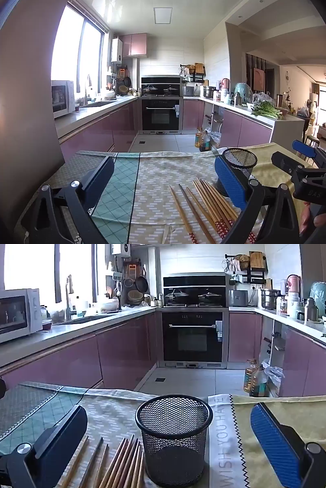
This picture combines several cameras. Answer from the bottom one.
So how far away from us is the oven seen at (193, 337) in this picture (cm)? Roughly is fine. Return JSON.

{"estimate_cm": 253}

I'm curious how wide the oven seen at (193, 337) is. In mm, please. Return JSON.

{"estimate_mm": 825}

